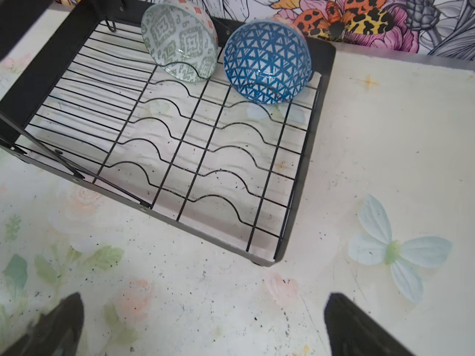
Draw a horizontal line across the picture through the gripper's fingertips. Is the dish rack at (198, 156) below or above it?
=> In the picture, the dish rack at (198, 156) is above the gripper's fingertips.
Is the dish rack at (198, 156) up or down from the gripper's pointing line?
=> For pointing at the dish rack at (198, 156), the required vertical shift in the gripper's frame is down.
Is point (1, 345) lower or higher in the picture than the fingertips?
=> Point (1, 345) is lower in the picture.
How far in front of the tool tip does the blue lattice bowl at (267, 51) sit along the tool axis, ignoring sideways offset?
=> Moving straight along its axis, the tool tip reaches the level of the blue lattice bowl at (267, 51) after 26.7 cm.
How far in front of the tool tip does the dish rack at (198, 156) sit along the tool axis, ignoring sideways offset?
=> Moving straight along its axis, the tool tip reaches the level of the dish rack at (198, 156) after 24.5 cm.
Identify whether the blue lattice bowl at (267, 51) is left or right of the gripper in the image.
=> For alignment with the blue lattice bowl at (267, 51), the direction of travel is right.
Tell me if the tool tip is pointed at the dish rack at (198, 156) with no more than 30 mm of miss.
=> No
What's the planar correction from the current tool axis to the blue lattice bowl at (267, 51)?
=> The sideways and vertical offset from the gripper's axis to the blue lattice bowl at (267, 51) is 8.0 cm right and 6.9 cm up.
